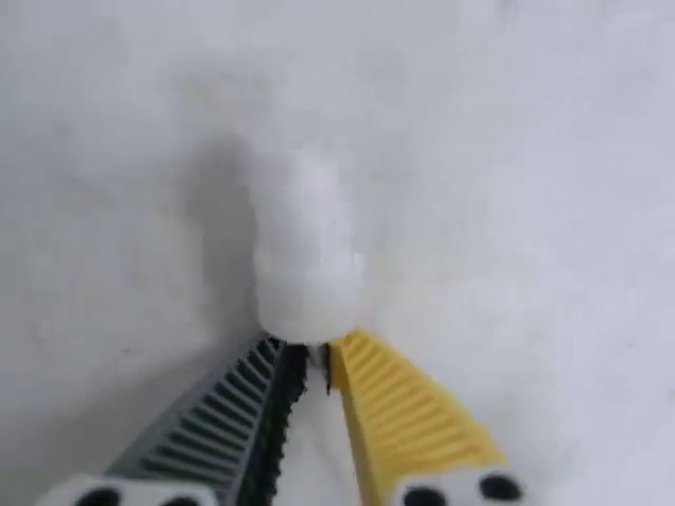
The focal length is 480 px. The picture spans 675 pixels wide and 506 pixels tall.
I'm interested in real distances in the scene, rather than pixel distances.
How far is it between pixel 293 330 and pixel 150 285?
0.035 meters

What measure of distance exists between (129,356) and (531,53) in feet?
0.407

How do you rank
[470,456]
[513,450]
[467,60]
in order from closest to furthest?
1. [470,456]
2. [467,60]
3. [513,450]

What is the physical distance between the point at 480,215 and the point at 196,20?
0.083 metres

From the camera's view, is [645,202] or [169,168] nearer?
[169,168]

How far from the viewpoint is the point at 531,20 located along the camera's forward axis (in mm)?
118

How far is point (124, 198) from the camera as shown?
0.342 ft

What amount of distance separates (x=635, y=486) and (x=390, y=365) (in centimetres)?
13.4

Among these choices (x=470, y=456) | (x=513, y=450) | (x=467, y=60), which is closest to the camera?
(x=470, y=456)

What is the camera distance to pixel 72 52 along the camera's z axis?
0.309 feet

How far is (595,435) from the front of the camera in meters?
0.167

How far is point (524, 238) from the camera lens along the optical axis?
135 mm

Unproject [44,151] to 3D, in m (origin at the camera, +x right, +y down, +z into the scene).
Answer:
(-0.060, -0.021, 0.097)

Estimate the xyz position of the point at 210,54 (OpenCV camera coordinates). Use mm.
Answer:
(-27, -43, 101)

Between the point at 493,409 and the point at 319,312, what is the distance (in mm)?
76

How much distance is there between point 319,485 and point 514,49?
12.9 cm

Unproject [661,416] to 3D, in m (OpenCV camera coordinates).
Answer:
(0.118, 0.059, 0.174)

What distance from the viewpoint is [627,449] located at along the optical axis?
0.173 m

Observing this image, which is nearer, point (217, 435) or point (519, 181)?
point (217, 435)

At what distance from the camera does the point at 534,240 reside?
5.37 inches

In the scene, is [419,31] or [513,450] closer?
[419,31]

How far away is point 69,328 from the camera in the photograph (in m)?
0.108

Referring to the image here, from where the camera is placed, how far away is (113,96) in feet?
0.322
